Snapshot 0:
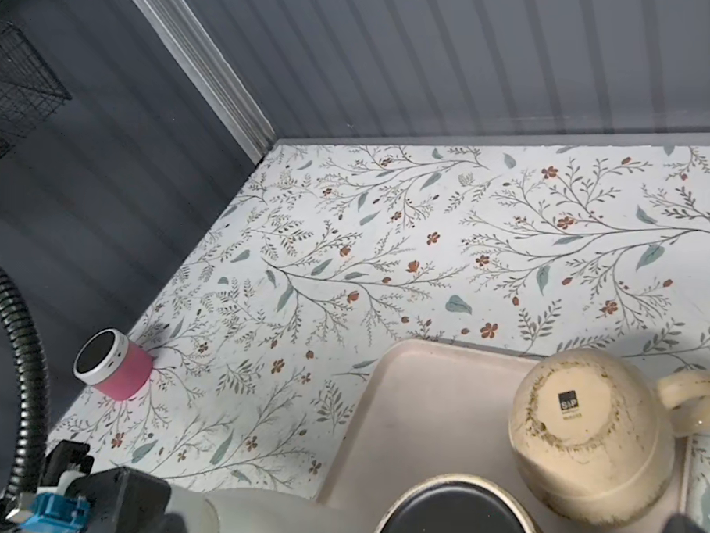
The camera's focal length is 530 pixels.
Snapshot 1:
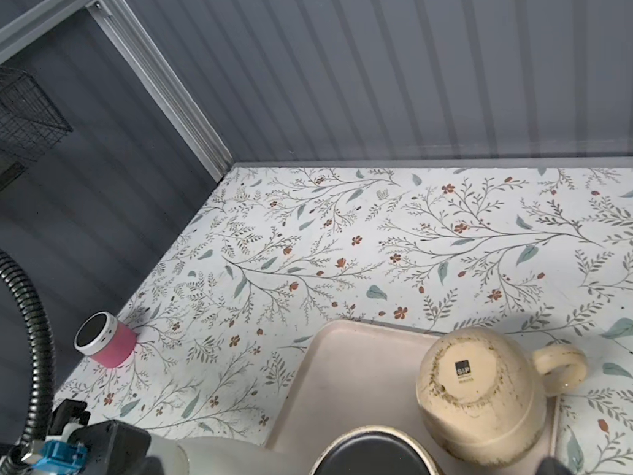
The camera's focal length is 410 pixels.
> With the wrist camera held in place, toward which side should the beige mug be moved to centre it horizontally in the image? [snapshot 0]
Left.
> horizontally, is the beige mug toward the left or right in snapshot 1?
Right.
